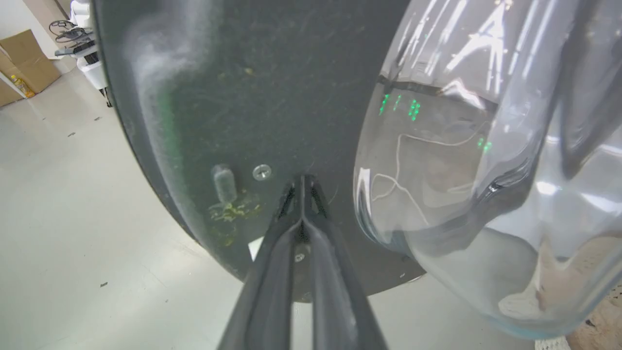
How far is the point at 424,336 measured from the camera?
1.514ft

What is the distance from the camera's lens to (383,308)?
518mm

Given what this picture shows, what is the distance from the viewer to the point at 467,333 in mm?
446

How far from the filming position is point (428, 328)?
0.47 meters
